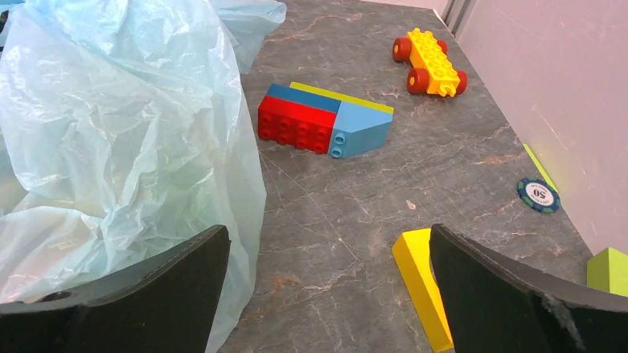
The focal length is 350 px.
Operator: In the camera's view, would moving the gripper a little to the left bring it sideways nearer to the poker chip at x=538, y=195?
(1) no (2) yes
Robot: (1)
Operator: Which way do you tap the poker chip at x=538, y=195, left or right in this view, to open the gap between it and the yellow wheeled brick at x=428, y=61?
(1) left (2) right
Robot: (2)
Operator: Splitting the image down the middle, would the left piece hold more or less of the bag at x=112, y=142 than the right piece?
(1) less (2) more
Robot: (2)
Operator: To push the bag at x=112, y=142 off the nearer of the photo's left and right edges, which side of it do I poke, right or left?
(1) right (2) left
Robot: (1)
Operator: To find the yellow wheeled brick at x=428, y=61 in the image after spotting the green block at x=614, y=271, should I look left or right?
(1) right (2) left
Robot: (2)
Operator: If someone blew on the yellow wedge at x=422, y=286 from the side facing the middle of the photo, which way would it drift in the image, right or left?
(1) right (2) left
Robot: (1)
